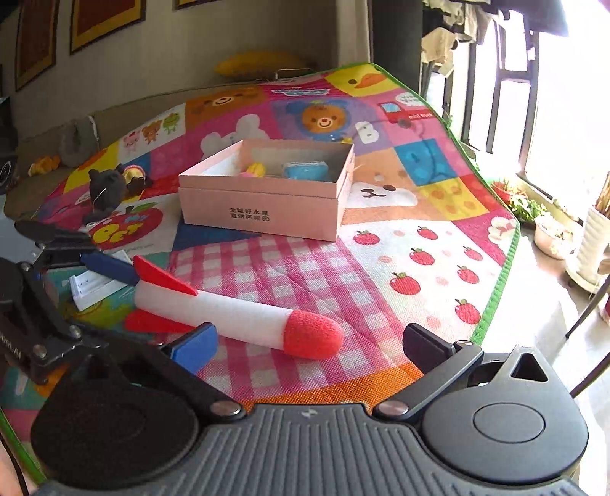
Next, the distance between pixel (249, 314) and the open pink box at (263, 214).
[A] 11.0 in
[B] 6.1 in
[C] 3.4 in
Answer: [B] 6.1 in
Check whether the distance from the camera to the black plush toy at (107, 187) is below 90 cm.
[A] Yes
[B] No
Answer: [A] Yes
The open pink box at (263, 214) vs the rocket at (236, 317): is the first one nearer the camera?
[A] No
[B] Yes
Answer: [A] No
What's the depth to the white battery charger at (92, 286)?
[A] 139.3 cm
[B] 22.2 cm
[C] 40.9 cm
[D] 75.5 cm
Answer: [B] 22.2 cm
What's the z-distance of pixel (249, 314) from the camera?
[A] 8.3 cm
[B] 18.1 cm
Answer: [B] 18.1 cm
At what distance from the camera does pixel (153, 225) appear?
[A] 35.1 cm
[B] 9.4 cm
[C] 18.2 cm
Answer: [A] 35.1 cm
